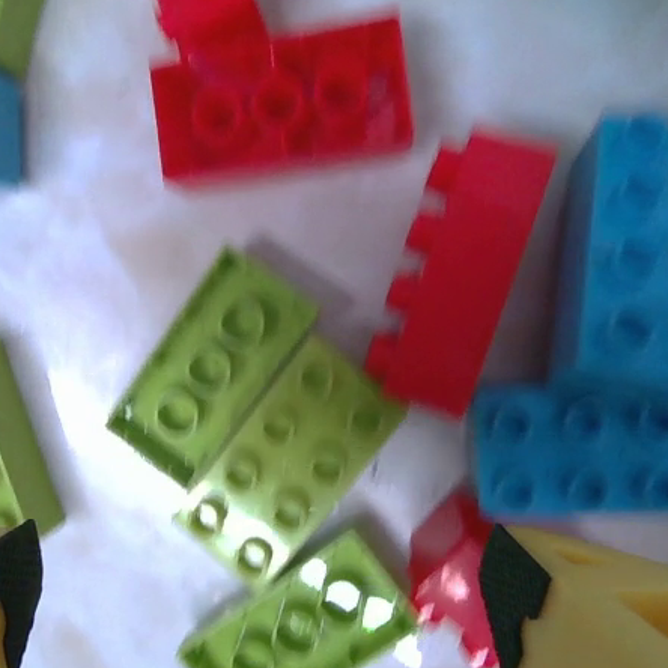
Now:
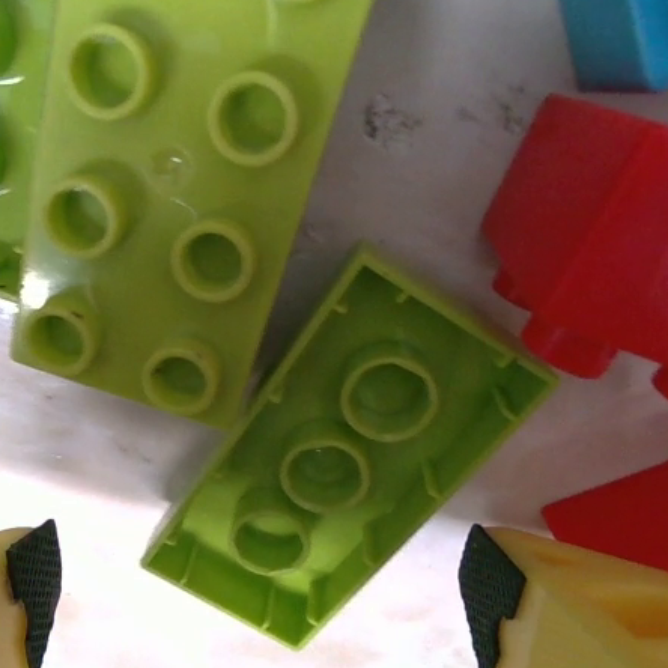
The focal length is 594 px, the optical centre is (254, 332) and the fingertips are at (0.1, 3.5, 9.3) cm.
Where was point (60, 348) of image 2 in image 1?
[198, 526]
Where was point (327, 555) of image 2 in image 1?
out of view
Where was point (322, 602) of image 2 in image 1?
out of view
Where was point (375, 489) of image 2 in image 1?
[317, 653]
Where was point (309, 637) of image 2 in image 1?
out of view
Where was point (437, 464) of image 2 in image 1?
[354, 647]
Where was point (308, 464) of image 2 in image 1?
[287, 628]
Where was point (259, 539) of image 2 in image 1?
[246, 663]
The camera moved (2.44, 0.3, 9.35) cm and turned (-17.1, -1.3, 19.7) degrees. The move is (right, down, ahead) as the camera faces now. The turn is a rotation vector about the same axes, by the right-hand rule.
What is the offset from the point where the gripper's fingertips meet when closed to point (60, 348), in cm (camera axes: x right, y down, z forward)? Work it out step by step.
In image 1: (198, 526)
Lens distortion: small
With the camera's turn undone = (198, 526) rotated by (17.1, 1.3, -19.7) degrees = (250, 350)
Disparity in x = 250 − 60 = 190 px
Pixels from centre = 250 − 254 = -4 px
Depth = (focal length × move right − pixels from centre × move ahead) / disparity = (594 × 2.44 − (-4) × 9.35) / 190 = (1449.36 − (-37.4)) / 190 = 1486.76 / 190 = 7.8 cm
Right of the camera = (x − centre x) × depth / focal length = (60 − 254) × 7.8 / 594 = -2.5 cm
Down from the camera = (y − centre y) × depth / focal length = (348 − 332) × 7.8 / 594 = 0.2 cm
Offset = (right, down, depth) − fingertips = (-2.5, 0.2, 7.8) − (0.1, 3.5, 9.3) = (-2.6, -3.3, -1.5) cm
If I closed now, would that point be between the fingertips? no
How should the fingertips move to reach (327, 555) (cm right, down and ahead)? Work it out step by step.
In image 1: out of view, so can't triangulate
Depth ≈ 10.1 cm
Right of the camera = (x − centre x) × depth / focal length = (327 − 254) × 10.1 / 594 = 1.2 cm
Down from the camera = (y − centre y) × depth / focal length = (555 − 332) × 10.1 / 594 = 3.8 cm
Offset = (right, down, depth) − fingertips = (1.2, 3.8, 10.1) − (0.1, 3.5, 9.3) = (1.1, 0.3, 0.8) cm
If I closed now, would that point be between the fingertips? maybe
